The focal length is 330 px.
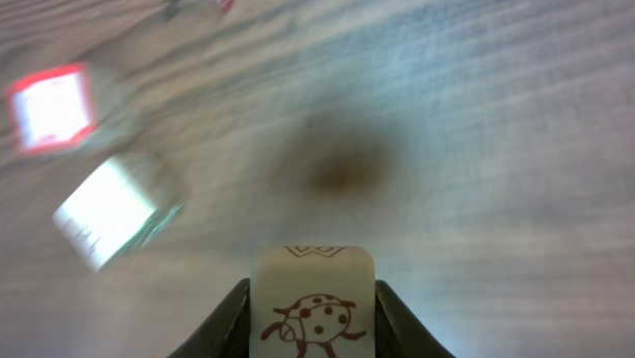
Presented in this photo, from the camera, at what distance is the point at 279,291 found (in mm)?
82

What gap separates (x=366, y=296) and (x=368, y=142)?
0.260ft

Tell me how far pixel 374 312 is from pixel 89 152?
0.530 feet

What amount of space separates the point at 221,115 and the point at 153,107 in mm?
35

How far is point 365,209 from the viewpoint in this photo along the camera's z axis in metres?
0.151

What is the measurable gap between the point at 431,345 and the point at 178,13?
165mm

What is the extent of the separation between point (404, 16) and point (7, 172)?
0.216 metres

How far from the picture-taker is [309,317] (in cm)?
8.2

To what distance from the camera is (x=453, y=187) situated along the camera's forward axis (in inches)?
5.69

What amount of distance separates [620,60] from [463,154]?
0.222 ft

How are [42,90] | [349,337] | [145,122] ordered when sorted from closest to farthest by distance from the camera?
1. [349,337]
2. [42,90]
3. [145,122]

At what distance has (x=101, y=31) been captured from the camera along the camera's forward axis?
15.8 centimetres

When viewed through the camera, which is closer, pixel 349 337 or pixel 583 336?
pixel 349 337

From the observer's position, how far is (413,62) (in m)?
0.141

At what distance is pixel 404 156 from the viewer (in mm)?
146

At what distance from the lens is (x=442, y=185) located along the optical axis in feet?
0.476

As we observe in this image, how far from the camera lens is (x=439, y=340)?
0.501ft

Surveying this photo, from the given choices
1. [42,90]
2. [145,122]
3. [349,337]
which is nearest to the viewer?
[349,337]

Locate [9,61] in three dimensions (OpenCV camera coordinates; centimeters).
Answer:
(-15.8, -6.1, 16.6)

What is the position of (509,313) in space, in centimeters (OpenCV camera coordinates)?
(8.5, 5.9, 14.7)

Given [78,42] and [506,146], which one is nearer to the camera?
[506,146]

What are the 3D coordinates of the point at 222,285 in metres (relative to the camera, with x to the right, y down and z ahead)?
(-0.047, 0.053, 0.164)

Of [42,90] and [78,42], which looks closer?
[42,90]
